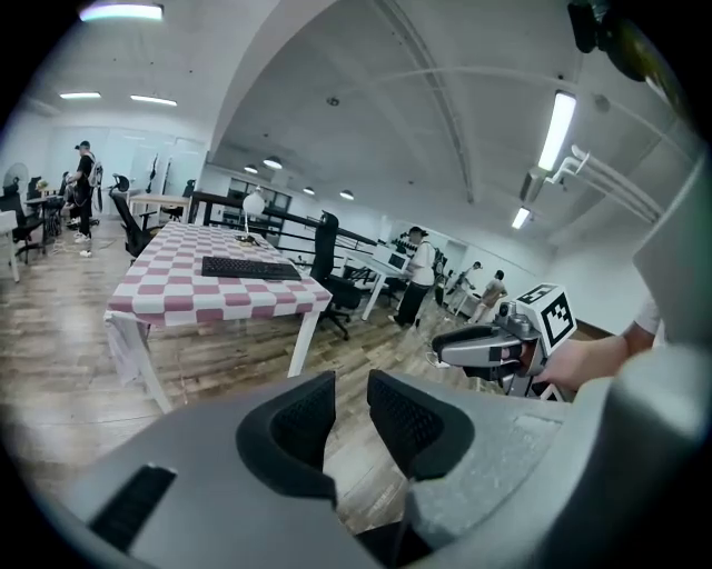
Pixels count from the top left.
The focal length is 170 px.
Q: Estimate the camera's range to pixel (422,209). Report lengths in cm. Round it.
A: That's 565 centimetres.
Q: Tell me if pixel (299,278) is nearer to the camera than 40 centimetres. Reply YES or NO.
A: NO
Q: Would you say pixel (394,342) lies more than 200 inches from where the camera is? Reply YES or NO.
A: NO
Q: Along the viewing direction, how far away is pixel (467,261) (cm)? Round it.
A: About 524 centimetres from the camera.
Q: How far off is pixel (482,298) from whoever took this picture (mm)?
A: I'd say 3956 millimetres.
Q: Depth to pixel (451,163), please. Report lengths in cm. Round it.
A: It's 338 centimetres away.
